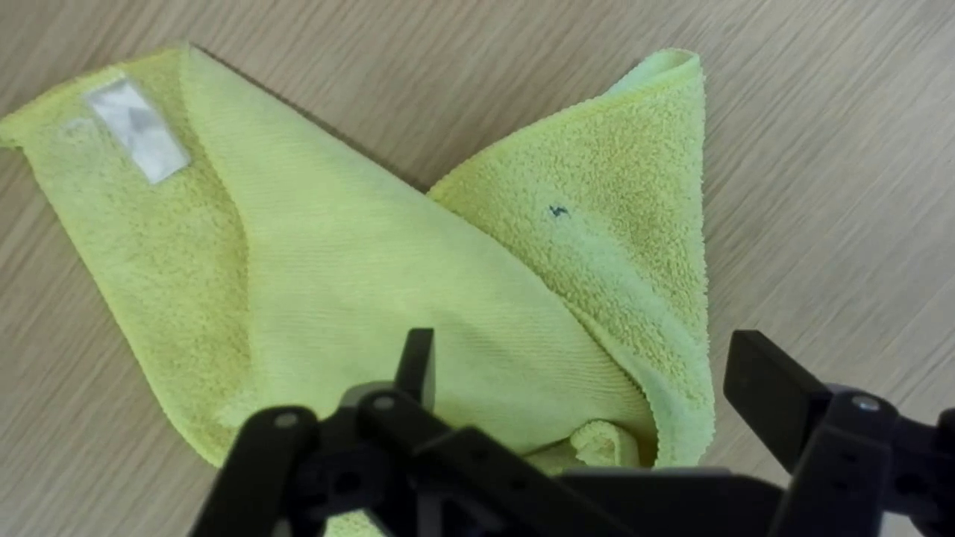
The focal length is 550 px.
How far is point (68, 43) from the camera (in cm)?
19.7
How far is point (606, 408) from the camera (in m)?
0.195
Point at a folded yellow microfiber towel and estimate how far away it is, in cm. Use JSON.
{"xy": [357, 260], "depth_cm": 18.7}
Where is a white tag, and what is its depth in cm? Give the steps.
Pixel: (137, 127)
Endpoints: (120, 143), (158, 113)
Apparent span = √((158 − 120)² + (143 − 113)²) = 48 px
True span ≈ 1.8 cm
Distance from the camera = focal length × true span / apparent span = 550 × 1.8 / 48 = 20.6 cm
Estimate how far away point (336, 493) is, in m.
0.113
